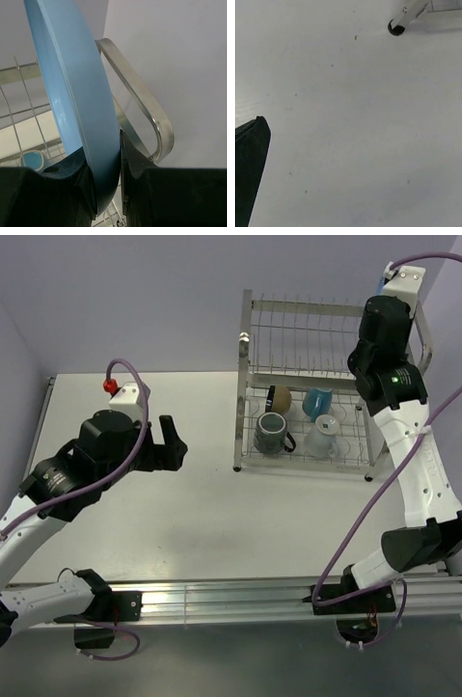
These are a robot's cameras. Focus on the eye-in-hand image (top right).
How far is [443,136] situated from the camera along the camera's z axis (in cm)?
48.6

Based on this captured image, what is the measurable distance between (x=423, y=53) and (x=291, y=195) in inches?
10.02

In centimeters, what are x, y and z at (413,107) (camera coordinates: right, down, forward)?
(8.9, -0.9, 48.3)

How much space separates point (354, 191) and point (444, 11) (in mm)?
283

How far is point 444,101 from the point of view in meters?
0.492

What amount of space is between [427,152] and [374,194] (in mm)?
90

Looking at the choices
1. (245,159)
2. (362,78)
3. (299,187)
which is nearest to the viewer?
(245,159)

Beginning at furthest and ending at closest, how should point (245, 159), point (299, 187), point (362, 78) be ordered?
point (362, 78), point (299, 187), point (245, 159)

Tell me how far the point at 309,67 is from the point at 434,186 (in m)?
0.226

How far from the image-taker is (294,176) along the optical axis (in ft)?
1.463

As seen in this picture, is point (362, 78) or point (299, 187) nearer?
point (299, 187)

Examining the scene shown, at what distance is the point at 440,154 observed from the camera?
0.482m

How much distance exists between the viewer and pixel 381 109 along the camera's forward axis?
0.475m

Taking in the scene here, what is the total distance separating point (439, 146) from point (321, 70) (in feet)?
0.615

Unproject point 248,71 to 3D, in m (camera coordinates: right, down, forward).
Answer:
(-0.122, -0.052, 0.450)

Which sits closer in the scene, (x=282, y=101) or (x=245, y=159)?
(x=245, y=159)

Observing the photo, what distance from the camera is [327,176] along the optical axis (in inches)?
17.82

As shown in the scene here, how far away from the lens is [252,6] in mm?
460

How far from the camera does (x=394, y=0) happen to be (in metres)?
0.496

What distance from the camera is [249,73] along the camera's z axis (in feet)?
1.477

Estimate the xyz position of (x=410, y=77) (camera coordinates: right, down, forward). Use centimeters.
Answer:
(8.6, -4.9, 48.7)

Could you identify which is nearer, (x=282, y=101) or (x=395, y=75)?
(x=282, y=101)

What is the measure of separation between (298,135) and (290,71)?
8.1 centimetres
